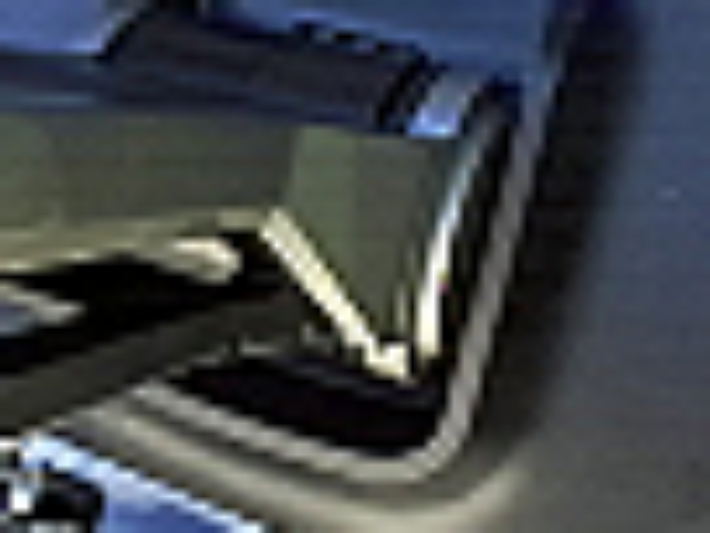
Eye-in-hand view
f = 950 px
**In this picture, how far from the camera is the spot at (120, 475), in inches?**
18.1in

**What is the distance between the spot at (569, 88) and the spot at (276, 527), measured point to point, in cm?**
22.8cm

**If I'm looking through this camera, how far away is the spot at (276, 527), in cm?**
42.8cm

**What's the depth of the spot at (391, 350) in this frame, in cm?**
32.3cm

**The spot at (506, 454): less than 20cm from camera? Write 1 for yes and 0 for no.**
0

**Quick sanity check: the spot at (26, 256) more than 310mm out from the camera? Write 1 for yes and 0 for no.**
0

